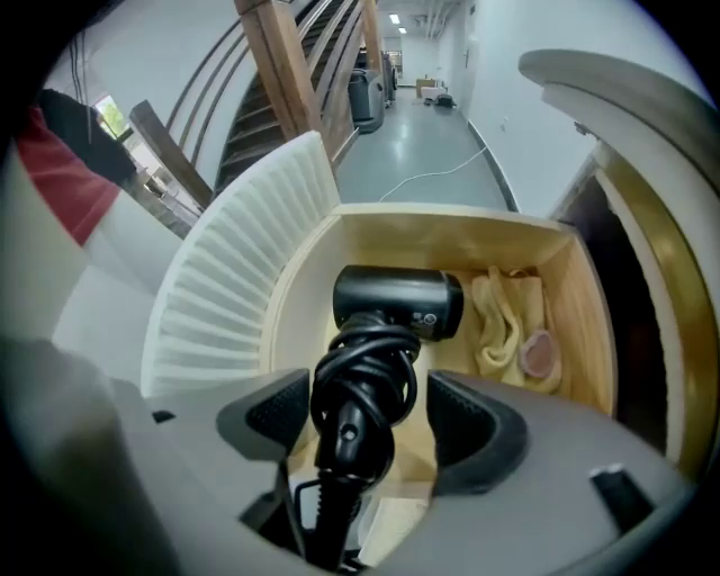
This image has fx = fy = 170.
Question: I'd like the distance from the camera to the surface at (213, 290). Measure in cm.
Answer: 8.3 cm.

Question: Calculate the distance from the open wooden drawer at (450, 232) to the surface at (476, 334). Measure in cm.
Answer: 12.4 cm.

